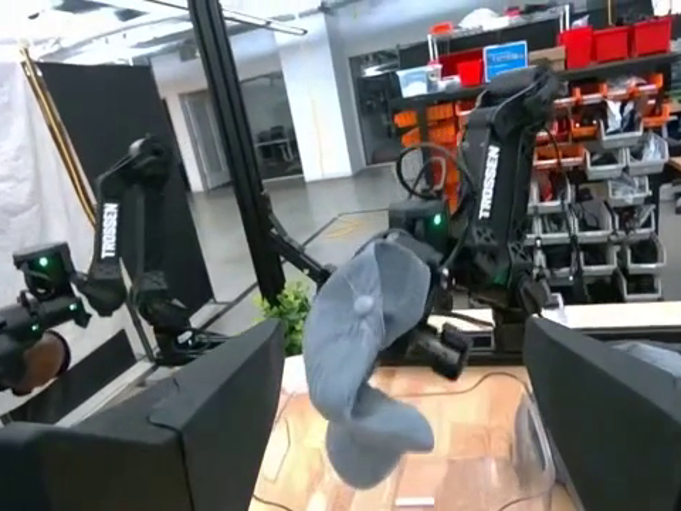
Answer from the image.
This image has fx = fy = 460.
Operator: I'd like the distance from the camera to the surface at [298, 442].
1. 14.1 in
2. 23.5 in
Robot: 2. 23.5 in
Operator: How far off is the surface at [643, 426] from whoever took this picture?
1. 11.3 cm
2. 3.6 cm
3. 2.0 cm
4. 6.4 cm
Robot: 4. 6.4 cm
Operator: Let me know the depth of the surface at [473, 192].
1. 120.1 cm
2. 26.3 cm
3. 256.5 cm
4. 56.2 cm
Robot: 4. 56.2 cm
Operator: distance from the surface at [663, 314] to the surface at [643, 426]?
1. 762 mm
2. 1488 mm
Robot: 1. 762 mm
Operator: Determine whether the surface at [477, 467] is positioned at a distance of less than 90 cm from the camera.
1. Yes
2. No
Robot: 1. Yes
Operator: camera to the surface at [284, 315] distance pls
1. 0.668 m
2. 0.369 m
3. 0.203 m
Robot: 1. 0.668 m
